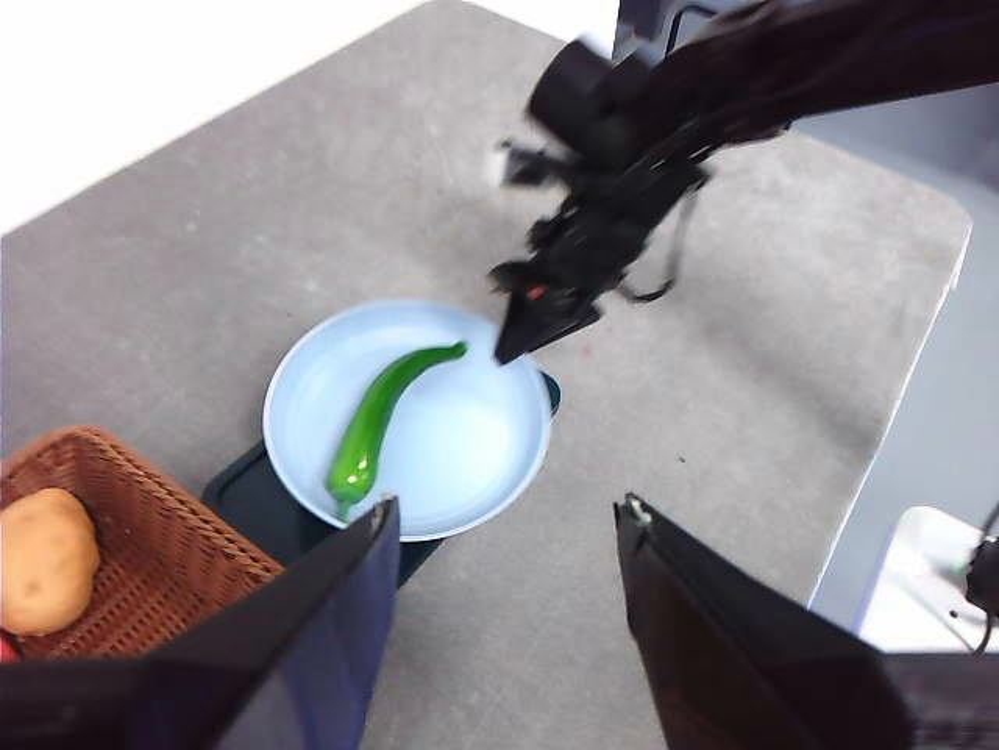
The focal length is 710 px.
From the fingertips, how would one move along the gripper's axes to arrive at the wicker basket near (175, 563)? (in centimeters) A rough figure will do. left by 23; down by 22; forward by 29
How far would the fingers have to move in a straight line to touch the plate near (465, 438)? (in centimeters) A rough figure will do. Digits only. 42
Along the gripper's pointing direction, would the pepper lie beyond a 20 centimeters advance? Write 1 for yes and 0 for no. 1
The pepper: left or right of the hand? left
